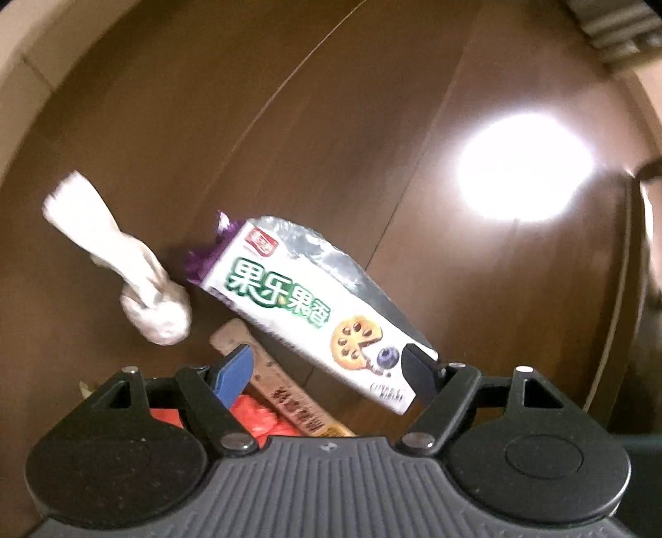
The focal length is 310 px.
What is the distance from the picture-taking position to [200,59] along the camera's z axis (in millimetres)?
207

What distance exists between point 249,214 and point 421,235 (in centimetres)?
14.9

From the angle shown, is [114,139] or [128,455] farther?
[114,139]

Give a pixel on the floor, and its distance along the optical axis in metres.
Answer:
(289, 123), 0.231 metres

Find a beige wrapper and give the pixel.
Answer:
[281,392]

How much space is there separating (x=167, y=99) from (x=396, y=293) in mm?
261

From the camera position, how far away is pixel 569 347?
12.86 inches

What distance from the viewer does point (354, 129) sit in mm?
246

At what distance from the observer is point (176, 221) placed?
21.2cm

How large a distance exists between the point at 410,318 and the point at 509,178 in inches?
7.85

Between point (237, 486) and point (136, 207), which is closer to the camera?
point (237, 486)

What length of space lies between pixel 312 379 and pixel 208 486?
0.205 meters

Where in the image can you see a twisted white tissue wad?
(137,272)

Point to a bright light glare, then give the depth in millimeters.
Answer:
(526, 165), 301 millimeters

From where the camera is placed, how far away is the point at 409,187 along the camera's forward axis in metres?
0.263

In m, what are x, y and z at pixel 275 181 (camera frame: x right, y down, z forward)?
(-0.043, -0.074, 0.230)

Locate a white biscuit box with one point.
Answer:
(306,306)

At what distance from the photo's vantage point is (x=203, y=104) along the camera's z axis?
8.34 inches

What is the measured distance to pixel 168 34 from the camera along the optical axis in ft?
0.637

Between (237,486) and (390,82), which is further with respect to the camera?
(390,82)

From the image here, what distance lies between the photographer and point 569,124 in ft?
1.078

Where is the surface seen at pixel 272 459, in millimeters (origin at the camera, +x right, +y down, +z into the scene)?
(-12, 36, 53)
